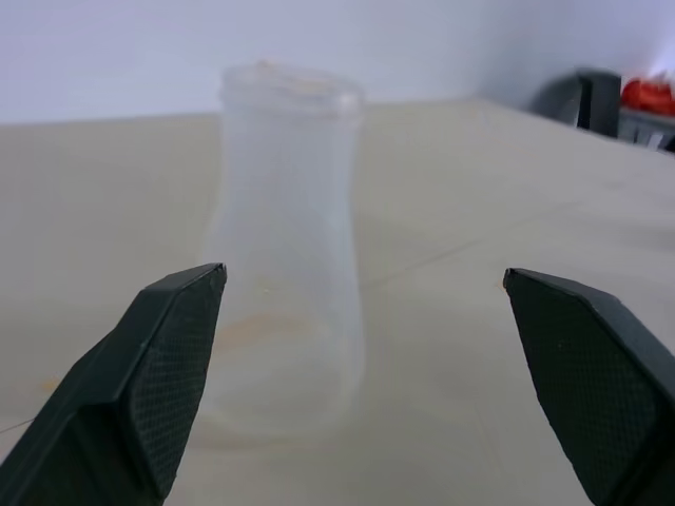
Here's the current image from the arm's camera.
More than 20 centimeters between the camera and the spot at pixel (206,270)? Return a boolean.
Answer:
false
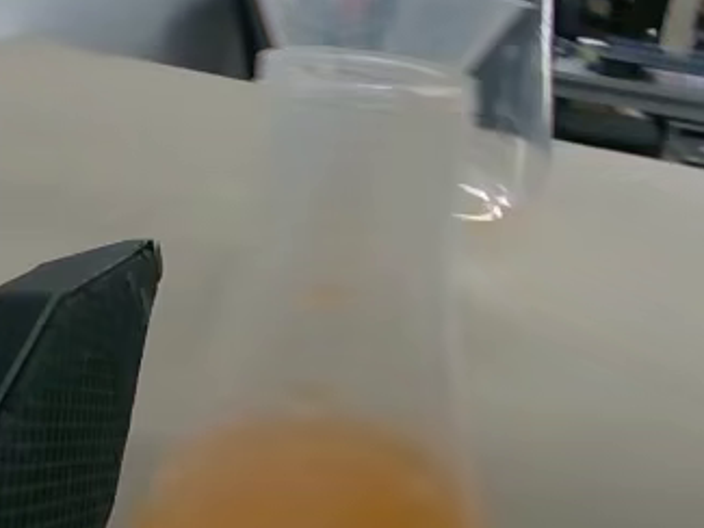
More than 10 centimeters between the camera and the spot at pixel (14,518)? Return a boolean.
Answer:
false
